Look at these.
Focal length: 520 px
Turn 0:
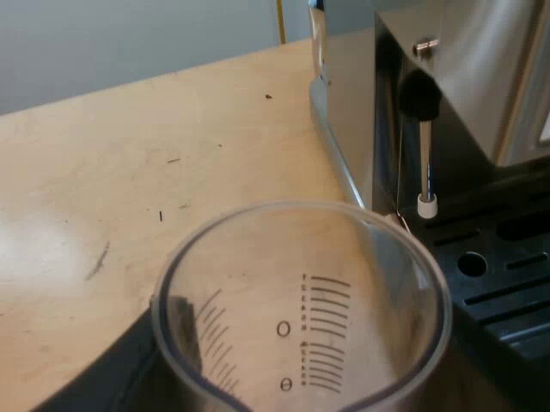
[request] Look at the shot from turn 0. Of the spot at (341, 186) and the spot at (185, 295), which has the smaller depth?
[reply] the spot at (185, 295)
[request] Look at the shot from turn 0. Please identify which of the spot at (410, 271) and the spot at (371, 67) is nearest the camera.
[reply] the spot at (410, 271)
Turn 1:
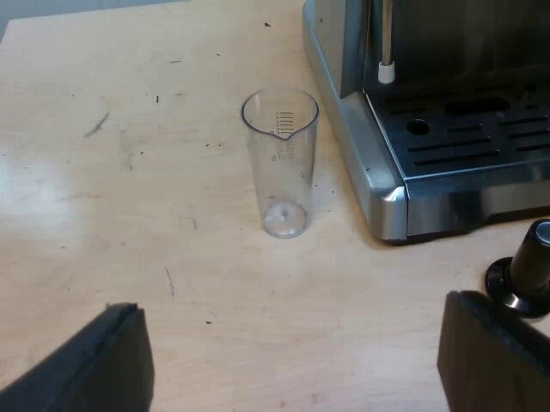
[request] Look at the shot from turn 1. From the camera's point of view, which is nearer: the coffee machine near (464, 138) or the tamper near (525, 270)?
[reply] the tamper
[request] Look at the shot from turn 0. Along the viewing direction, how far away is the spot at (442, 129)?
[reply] about 32.7 centimetres
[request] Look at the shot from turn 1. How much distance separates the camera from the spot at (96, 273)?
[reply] about 40.4 centimetres
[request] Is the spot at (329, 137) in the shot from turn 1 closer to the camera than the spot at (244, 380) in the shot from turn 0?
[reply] nope
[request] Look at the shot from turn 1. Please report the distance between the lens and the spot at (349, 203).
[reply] about 44.0 centimetres
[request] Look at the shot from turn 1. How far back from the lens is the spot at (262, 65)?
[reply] about 57.8 centimetres
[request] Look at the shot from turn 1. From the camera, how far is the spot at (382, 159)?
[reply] about 39.5 centimetres
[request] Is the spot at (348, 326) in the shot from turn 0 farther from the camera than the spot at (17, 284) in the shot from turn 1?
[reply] nope
